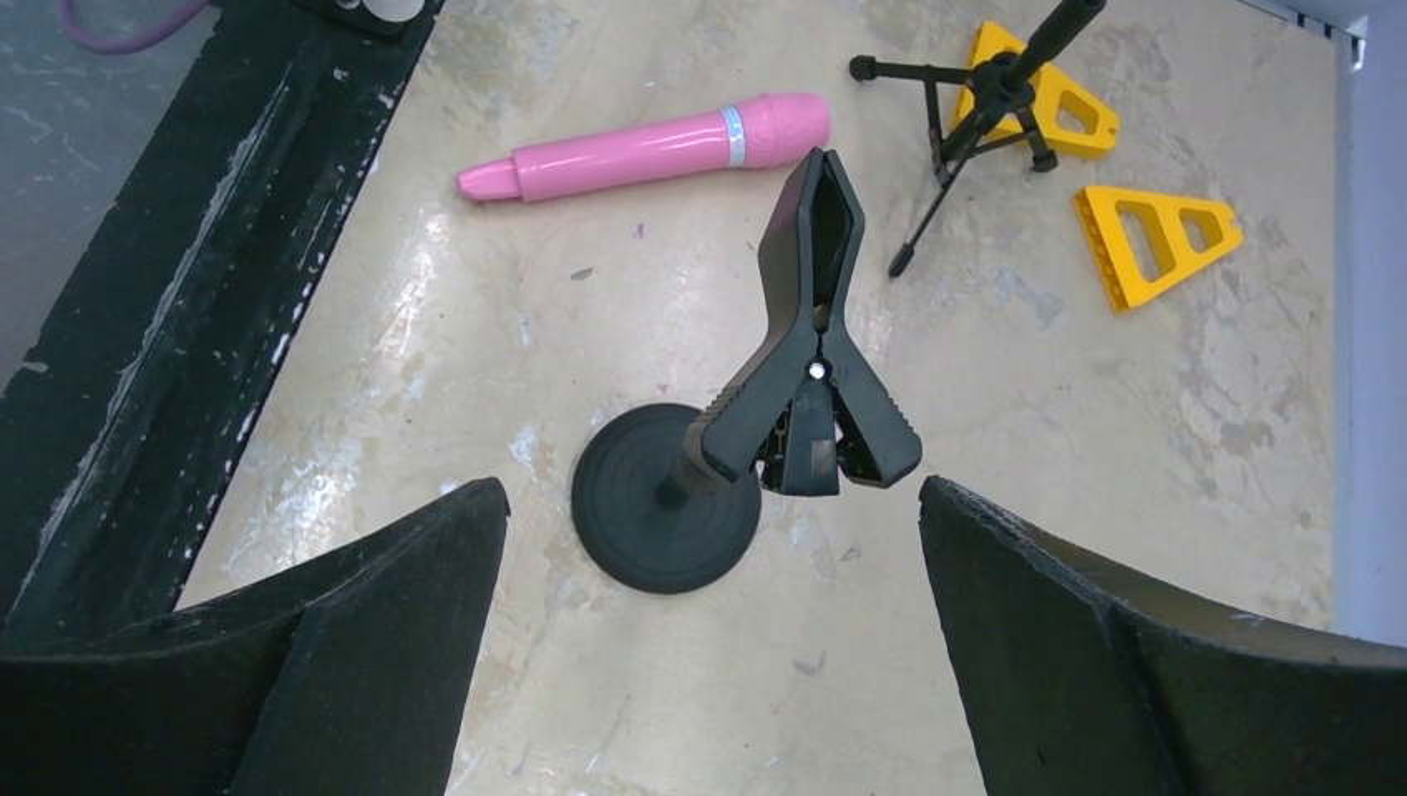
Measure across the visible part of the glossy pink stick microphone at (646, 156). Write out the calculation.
Actual span ≈ 23.0 cm
Endpoints: (467, 196), (828, 117)
Apparent span = √((828 - 467)² + (196 - 117)²) = 370 px
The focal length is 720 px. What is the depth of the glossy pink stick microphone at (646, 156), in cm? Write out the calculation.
Distance = focal length · actual span / apparent span = 720 · 23.0 / 370 = 44.8 cm
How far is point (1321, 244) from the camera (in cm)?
57.9
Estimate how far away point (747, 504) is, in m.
0.42
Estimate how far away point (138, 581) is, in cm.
35.8
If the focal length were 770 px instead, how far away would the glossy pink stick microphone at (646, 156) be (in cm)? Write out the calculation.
Distance = focal length · actual span / apparent span = 770 · 23.0 / 370 = 47.9 cm
